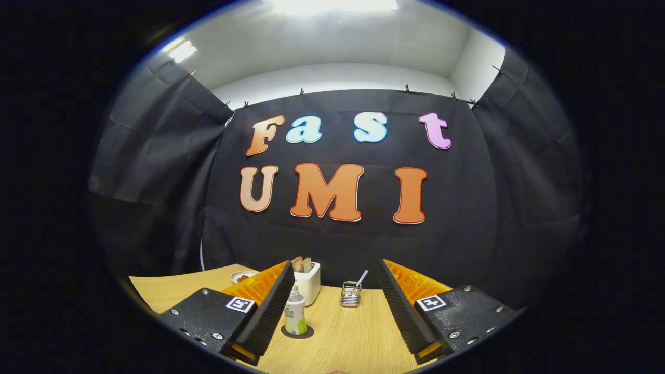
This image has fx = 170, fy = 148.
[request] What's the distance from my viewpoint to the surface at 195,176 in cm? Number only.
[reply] 94.4
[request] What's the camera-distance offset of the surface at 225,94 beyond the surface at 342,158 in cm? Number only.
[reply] 87.6
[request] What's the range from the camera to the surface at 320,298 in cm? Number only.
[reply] 49.7
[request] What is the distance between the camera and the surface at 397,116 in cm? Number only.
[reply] 83.2
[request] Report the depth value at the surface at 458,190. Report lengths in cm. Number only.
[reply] 65.8
